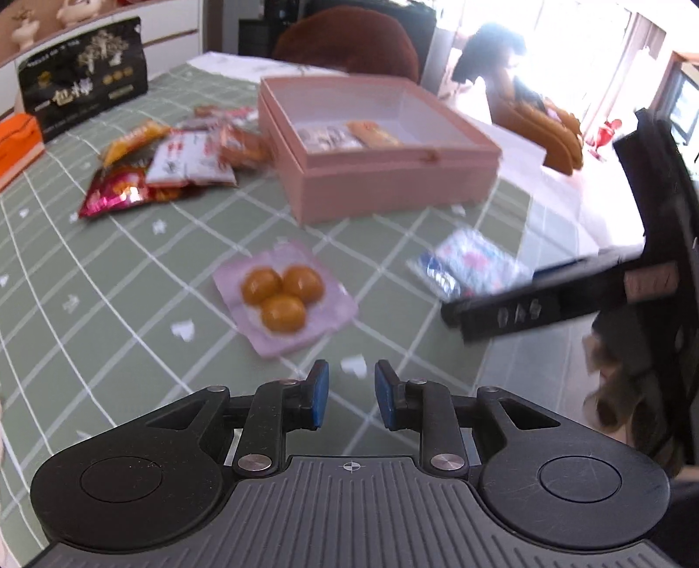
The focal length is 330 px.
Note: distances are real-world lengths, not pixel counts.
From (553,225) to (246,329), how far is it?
1.153 ft

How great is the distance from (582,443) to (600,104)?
4865 mm

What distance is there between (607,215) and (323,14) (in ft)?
8.666

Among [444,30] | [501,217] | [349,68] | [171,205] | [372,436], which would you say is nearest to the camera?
[372,436]

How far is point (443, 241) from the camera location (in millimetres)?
273

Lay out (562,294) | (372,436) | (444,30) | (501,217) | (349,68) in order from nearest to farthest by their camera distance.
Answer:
(562,294) → (372,436) → (501,217) → (349,68) → (444,30)

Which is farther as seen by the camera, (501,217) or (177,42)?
(177,42)

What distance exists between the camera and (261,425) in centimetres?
7.4

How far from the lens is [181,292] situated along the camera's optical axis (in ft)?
0.667

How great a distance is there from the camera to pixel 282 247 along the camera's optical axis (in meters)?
0.241

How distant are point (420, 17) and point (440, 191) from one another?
6.352 feet

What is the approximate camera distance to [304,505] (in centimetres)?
4.8

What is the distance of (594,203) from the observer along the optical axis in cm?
217.8

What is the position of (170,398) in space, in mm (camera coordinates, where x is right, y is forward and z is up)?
(-103, 160, -62)

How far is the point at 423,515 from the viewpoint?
4.5 cm

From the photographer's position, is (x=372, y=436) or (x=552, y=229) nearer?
(x=372, y=436)

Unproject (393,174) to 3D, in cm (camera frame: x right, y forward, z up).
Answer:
(3.5, 24.8, 9.1)

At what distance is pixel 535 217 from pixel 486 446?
339 millimetres

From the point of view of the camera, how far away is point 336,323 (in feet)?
0.684

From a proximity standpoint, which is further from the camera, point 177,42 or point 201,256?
point 177,42

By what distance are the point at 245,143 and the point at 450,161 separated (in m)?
0.187

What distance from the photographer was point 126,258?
21.2cm

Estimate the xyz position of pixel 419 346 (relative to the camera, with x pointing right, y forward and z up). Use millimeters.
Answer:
(45, 207, -37)
